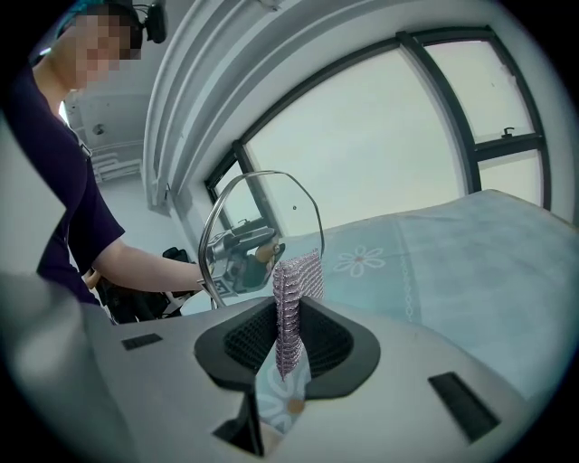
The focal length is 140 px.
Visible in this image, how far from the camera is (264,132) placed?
1152 millimetres

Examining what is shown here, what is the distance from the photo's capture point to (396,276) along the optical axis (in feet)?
0.803

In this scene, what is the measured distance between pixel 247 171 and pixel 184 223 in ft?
5.699

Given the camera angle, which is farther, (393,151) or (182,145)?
(182,145)

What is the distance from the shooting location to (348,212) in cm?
103.1

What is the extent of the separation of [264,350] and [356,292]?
0.258 meters

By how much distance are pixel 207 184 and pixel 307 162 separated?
64.40 inches

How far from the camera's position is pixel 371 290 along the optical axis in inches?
9.82

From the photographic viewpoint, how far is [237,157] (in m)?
1.333

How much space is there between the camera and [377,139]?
2.338ft

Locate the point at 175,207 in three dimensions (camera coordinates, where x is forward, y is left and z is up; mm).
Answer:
(2038, 2012, 400)

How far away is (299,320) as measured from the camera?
0.094 metres

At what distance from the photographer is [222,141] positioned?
1.154m

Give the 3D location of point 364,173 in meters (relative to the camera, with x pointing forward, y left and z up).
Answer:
(0.854, -0.550, 0.403)

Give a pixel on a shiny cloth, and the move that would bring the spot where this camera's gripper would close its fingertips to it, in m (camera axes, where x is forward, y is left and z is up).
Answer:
[298, 271], offset (-0.010, -0.015, 0.022)

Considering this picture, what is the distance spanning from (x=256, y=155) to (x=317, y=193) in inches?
30.21

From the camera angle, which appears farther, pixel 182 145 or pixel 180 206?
pixel 180 206

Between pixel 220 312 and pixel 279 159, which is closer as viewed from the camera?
pixel 220 312
